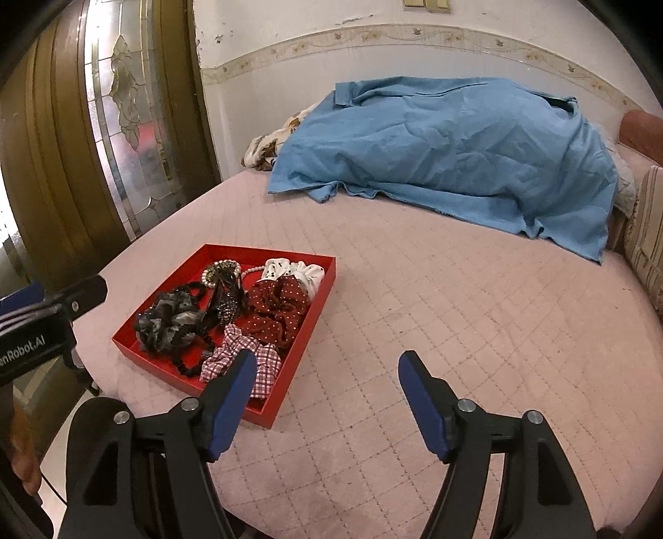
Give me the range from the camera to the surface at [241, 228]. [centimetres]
About 52.2 centimeters.
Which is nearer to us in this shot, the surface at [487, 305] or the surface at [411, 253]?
Looks like the surface at [487, 305].
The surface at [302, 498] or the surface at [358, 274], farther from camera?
The surface at [358, 274] is further away.
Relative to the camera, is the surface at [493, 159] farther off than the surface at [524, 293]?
Yes.
